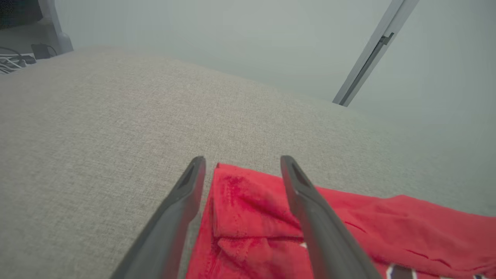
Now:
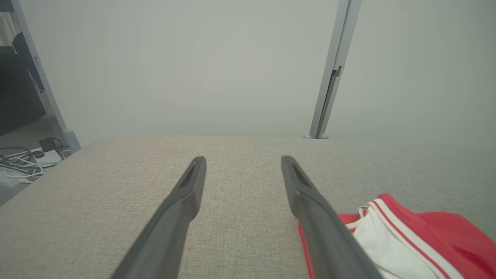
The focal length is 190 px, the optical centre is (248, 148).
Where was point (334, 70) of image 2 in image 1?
[383, 37]
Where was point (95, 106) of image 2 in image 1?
[98, 12]
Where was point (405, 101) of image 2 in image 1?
[443, 95]
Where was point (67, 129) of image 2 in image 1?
[63, 34]
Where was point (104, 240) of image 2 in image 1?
[81, 155]
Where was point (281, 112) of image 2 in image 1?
[309, 71]
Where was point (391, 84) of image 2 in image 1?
[437, 71]
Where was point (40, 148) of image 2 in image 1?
[32, 54]
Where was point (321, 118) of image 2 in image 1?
[349, 90]
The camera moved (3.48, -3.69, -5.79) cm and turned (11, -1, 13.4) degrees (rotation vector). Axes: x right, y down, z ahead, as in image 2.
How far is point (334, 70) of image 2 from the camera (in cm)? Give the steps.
Match in image 1: (383, 37)
Lens distortion: too large to triangulate
Depth by eye ~ 66.1 cm
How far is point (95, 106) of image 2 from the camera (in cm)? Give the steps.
Match in image 1: (98, 12)
Lens distortion: too large to triangulate
Depth by eye ~ 67.1 cm
